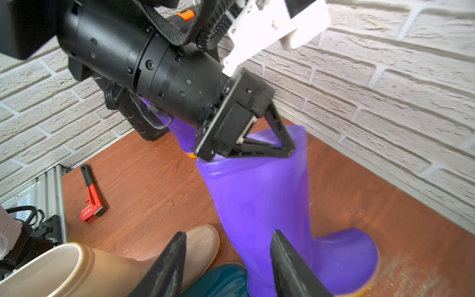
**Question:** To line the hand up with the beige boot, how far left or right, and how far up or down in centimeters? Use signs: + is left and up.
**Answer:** (14.1, -7.5)

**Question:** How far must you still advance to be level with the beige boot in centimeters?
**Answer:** 2.5

